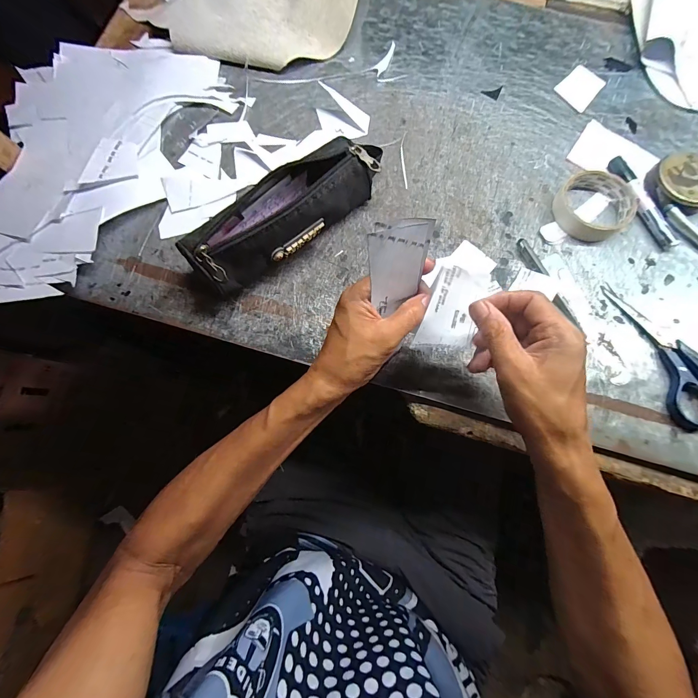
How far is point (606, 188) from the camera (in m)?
0.396
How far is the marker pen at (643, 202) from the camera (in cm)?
41.5
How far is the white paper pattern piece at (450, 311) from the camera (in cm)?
30.0
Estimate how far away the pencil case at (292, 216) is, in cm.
36.9
